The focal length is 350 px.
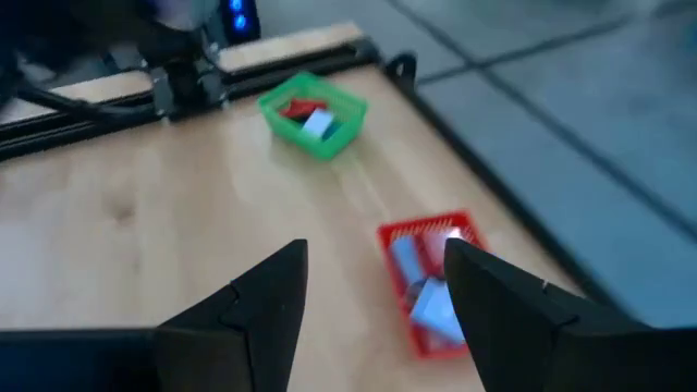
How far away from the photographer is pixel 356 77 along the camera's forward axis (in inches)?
27.78

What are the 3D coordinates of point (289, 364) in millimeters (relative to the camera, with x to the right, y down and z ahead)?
(-14, 42, 87)

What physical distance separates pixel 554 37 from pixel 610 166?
1.27m

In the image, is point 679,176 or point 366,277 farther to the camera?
point 679,176

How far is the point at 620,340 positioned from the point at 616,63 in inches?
114.71

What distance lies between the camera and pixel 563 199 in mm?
1561

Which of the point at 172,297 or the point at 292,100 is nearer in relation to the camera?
the point at 172,297

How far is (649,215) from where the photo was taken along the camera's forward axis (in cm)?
150.2

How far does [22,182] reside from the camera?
0.54 metres

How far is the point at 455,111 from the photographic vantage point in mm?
1960

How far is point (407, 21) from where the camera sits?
265.4 cm

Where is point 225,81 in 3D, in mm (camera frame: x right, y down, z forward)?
(-233, -218, 676)

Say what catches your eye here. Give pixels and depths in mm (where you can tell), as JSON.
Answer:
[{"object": "table", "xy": [371, 294], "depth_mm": 420}, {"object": "green mesh basket", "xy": [314, 112]}]

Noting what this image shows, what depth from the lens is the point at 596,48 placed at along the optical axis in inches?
93.36

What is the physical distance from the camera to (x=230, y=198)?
0.52 m

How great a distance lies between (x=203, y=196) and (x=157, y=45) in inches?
9.44

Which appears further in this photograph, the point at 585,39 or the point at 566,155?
the point at 585,39

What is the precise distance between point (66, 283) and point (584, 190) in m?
1.84
